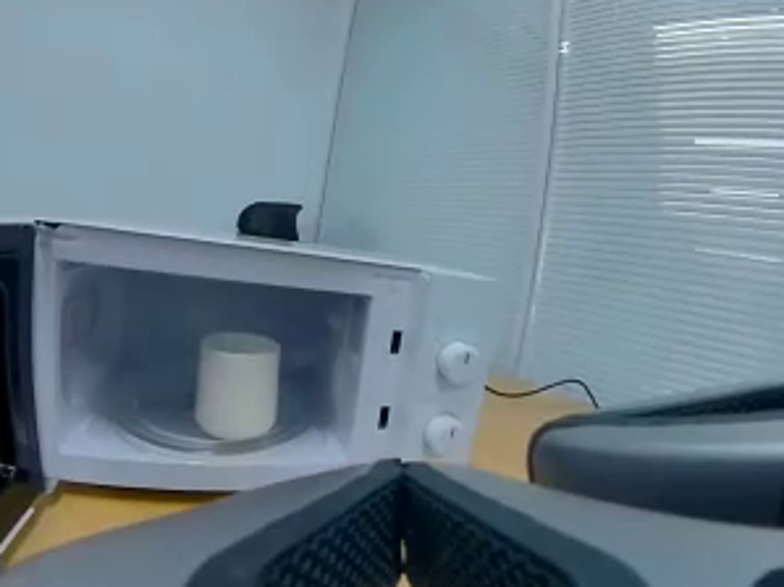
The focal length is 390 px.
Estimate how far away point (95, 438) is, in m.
0.317
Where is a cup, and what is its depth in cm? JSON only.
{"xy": [237, 383], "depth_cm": 36.5}
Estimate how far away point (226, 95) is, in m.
1.787
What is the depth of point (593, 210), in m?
0.979
